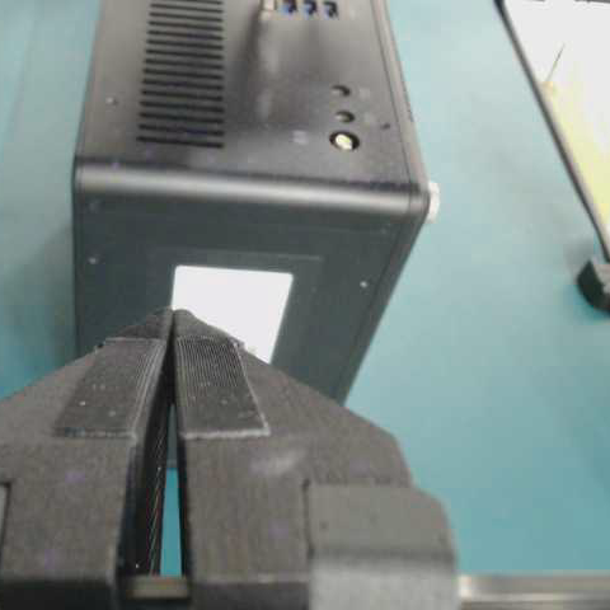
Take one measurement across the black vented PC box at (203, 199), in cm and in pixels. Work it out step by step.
Real span ≈ 11.8 cm
Endpoints: (74, 199), (430, 199)
Span in pixels = 430 - 74 = 356 px
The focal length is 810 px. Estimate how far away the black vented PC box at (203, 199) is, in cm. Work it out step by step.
Distance = focal length · real span / span in pixels = 810 · 11.8 / 356 = 26.8 cm
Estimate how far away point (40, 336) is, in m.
0.458
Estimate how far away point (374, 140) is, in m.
0.278
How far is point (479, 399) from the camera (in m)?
0.459
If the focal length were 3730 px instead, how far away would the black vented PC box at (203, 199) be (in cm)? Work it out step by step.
Distance = focal length · real span / span in pixels = 3730 · 11.8 / 356 = 123.6 cm
